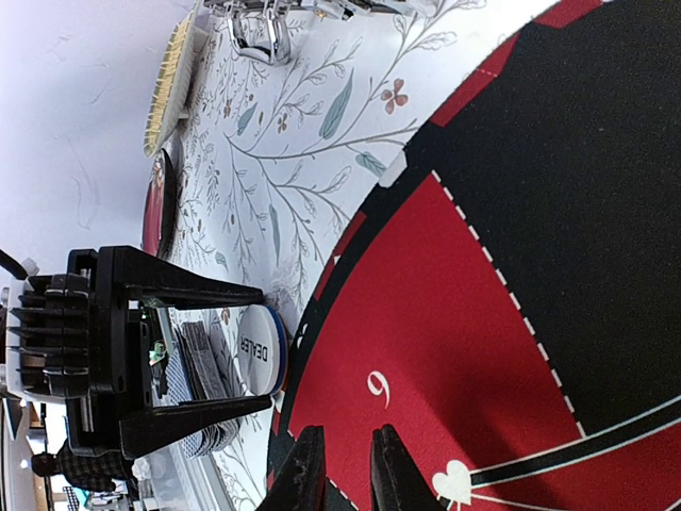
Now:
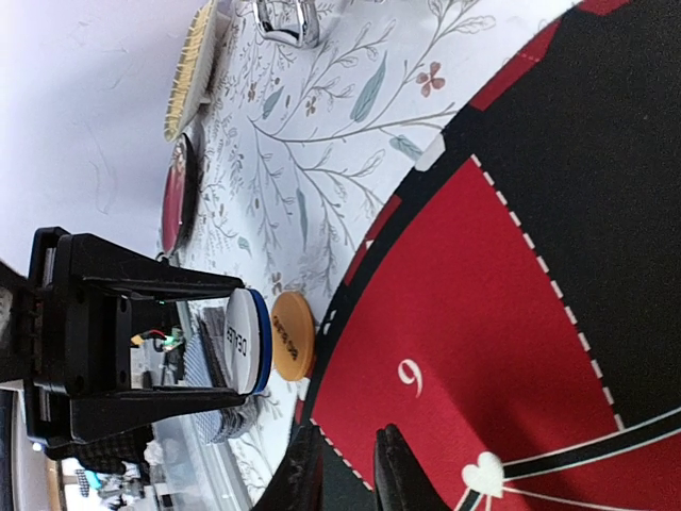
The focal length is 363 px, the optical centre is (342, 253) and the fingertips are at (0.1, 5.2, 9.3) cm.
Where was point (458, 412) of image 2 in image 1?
[425, 422]
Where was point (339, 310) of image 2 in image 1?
[311, 324]
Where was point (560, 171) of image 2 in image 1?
[516, 186]
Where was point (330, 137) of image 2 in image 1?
[300, 154]
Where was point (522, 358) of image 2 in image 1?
[484, 368]
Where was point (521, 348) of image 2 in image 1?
[482, 359]
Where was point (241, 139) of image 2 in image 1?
[217, 155]
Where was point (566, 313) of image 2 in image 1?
[525, 324]
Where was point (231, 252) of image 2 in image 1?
[209, 268]
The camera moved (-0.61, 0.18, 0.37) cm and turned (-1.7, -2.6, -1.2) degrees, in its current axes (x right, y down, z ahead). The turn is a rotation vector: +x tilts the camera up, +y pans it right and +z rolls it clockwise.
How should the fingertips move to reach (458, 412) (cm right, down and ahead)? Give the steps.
In image 1: (425, 422)
Lens distortion: too large to triangulate
Depth ≈ 10.3 cm
Right of the camera ≈ 3.6 cm
Down from the camera ≈ 5.0 cm
Offset = (right, down, depth) - fingertips = (3.6, 5.0, 10.3) - (0.1, 5.2, 9.3) = (3.5, -0.2, 1.0) cm
Is that point where the fingertips would close? maybe
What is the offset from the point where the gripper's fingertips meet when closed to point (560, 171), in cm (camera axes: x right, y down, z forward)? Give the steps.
In image 1: (516, 186)
Lens distortion: too large to triangulate
Depth ≈ 8.2 cm
Right of the camera ≈ 5.7 cm
Down from the camera ≈ -2.1 cm
Offset = (right, down, depth) - fingertips = (5.7, -2.1, 8.2) - (0.1, 5.2, 9.3) = (5.6, -7.3, -1.1) cm
Is that point where the fingertips would close? no
